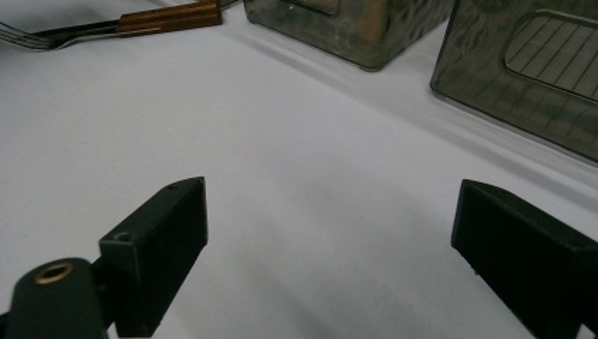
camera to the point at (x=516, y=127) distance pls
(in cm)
About 17.6 centimeters
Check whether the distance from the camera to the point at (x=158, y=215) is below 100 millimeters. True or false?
True
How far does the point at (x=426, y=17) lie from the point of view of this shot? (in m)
About 0.232 meters
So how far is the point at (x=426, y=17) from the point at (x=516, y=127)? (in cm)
About 11.1 centimeters
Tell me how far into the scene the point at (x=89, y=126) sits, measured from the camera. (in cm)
About 21.0 centimeters
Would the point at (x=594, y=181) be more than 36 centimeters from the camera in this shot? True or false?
False
